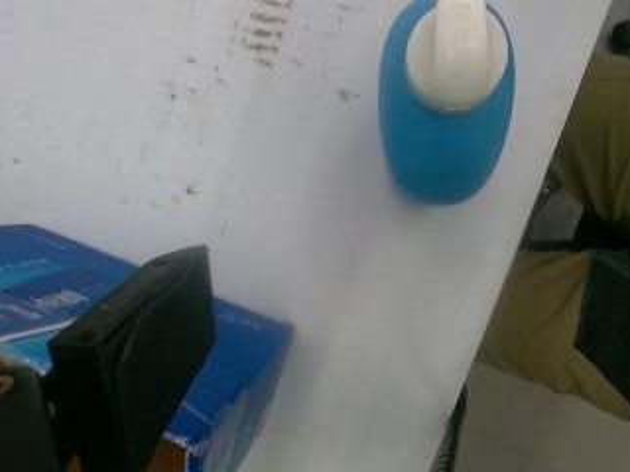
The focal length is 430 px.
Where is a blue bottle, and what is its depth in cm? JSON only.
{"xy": [445, 79], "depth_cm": 13.7}
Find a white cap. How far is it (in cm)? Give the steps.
Location: (457, 48)
Opposite edges: (408, 56), (506, 56)
Apparent size = 506 - 408 = 98 px
True size ≈ 3.1 cm
Distance from the camera = focal length * true size / apparent size = 430 * 3.1 / 98 = 13.6 cm
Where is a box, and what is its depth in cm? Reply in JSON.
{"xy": [22, 280], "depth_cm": 25.7}
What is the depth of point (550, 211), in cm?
86.0
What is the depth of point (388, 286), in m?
0.335
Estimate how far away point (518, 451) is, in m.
0.981
